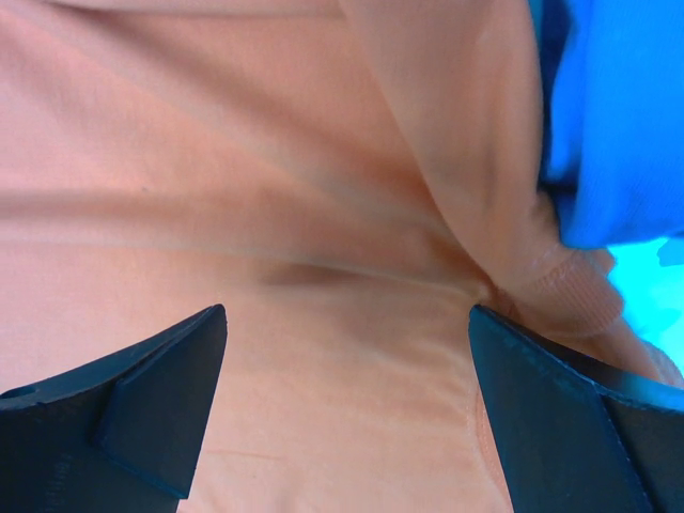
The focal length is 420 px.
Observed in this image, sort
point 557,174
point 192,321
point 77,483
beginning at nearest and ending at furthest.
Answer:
point 77,483 < point 557,174 < point 192,321

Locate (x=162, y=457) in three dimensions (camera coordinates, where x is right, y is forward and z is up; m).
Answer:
(-0.044, 0.099, -0.046)

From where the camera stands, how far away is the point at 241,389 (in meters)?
0.198

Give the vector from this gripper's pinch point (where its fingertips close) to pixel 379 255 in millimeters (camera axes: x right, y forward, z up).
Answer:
(12, 1, 20)

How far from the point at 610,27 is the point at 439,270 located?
8.8 centimetres

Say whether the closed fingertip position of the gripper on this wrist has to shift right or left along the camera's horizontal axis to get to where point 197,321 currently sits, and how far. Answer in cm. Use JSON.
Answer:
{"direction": "left", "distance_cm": 4.4}

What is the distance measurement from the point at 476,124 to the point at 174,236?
0.119m

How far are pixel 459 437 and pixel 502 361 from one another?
0.084 metres

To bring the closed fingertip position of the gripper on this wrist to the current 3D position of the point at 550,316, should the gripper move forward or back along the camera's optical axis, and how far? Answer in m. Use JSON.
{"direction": "back", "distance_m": 0.037}

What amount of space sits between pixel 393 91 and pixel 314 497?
210mm

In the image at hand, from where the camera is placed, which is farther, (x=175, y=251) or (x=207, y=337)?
(x=175, y=251)

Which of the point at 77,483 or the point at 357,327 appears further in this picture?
the point at 357,327

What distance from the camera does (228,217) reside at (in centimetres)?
15.6

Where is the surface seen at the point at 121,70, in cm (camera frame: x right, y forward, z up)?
(-7.6, 13.8, 6.4)

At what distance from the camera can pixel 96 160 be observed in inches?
6.12

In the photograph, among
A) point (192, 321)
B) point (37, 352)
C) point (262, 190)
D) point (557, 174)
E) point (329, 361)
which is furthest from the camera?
point (37, 352)

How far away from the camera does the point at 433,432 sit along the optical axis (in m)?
0.186

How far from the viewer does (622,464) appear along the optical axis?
0.215 feet

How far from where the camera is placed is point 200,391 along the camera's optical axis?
0.400ft

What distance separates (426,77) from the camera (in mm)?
108

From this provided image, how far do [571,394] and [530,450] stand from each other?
1.03 inches

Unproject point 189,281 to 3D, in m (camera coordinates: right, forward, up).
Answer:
(-0.066, 0.173, -0.008)

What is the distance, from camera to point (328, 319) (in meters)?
0.168

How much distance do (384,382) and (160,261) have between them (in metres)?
0.105

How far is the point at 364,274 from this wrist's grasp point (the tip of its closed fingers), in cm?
1.6

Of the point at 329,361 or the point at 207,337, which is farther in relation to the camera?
the point at 329,361

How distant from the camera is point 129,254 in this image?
0.568 feet
